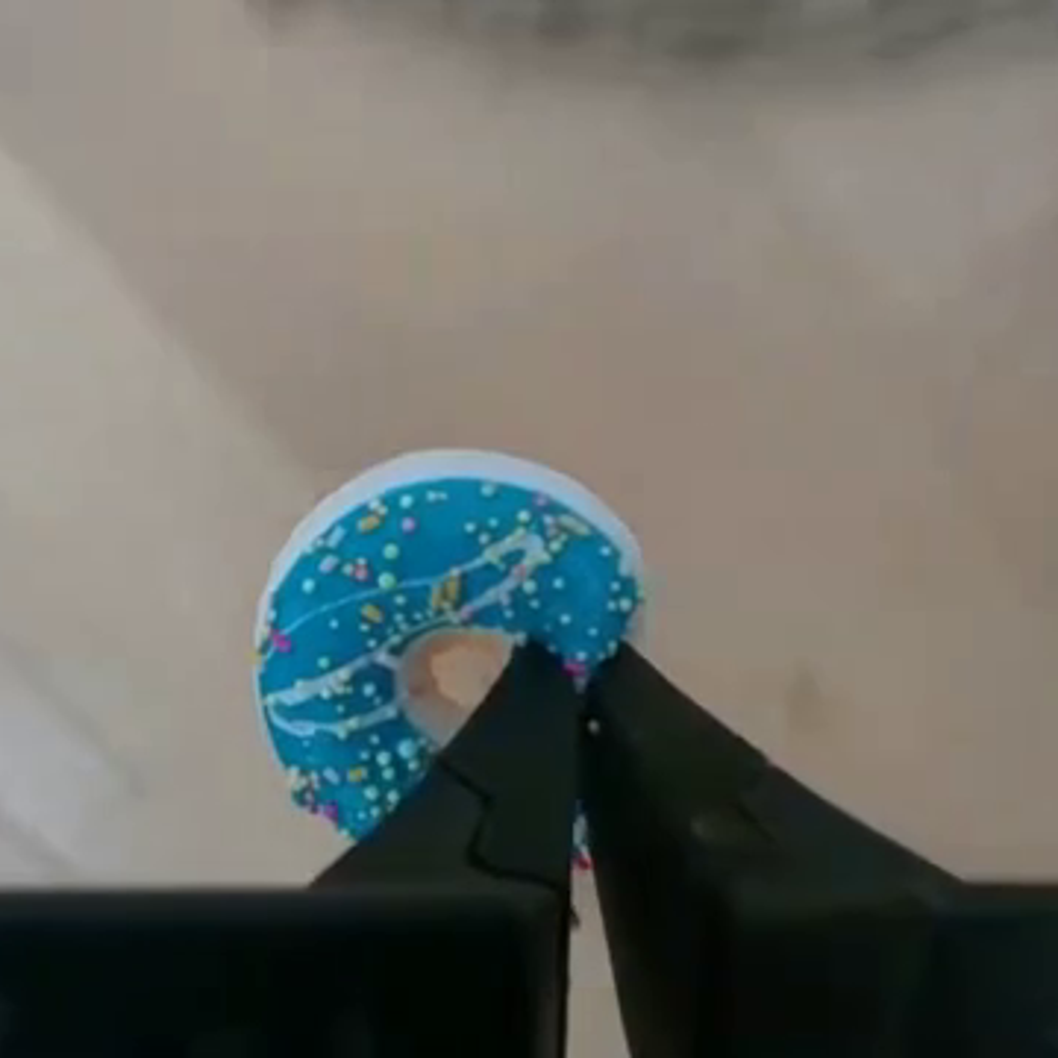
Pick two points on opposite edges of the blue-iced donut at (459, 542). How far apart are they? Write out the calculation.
Physical size ~ 4.3 cm
Edges: (265, 723), (589, 494)
Size in the image = sqrt((589 - 265)**2 + (723 - 494)**2) = 397 px
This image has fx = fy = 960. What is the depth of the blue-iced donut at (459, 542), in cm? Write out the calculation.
Depth = focal length * physical size / size in the image = 960 * 4.3 / 397 = 10.4 cm
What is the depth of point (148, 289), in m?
0.158
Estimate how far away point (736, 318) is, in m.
0.152
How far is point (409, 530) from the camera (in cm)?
9.8
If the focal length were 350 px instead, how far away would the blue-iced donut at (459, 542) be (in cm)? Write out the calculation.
Depth = focal length * physical size / size in the image = 350 * 4.3 / 397 = 3.8 cm
